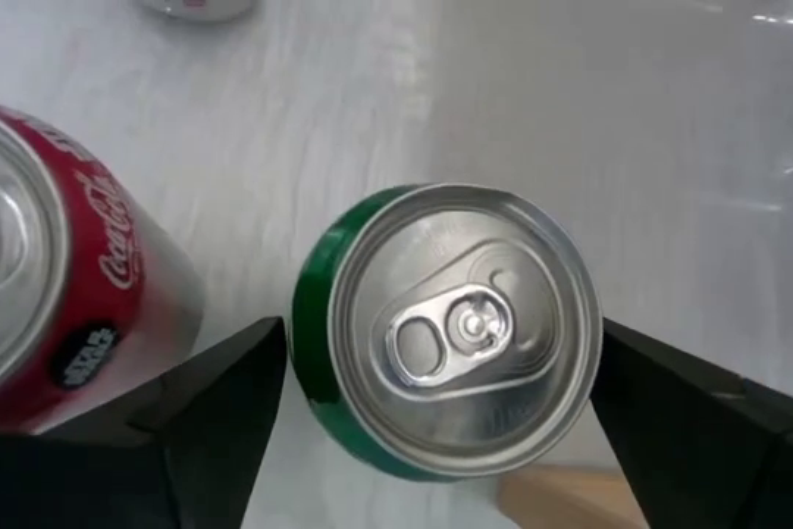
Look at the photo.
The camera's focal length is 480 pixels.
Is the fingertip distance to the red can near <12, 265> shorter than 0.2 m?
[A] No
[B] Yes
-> B
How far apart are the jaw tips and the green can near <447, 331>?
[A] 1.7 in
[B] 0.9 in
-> B
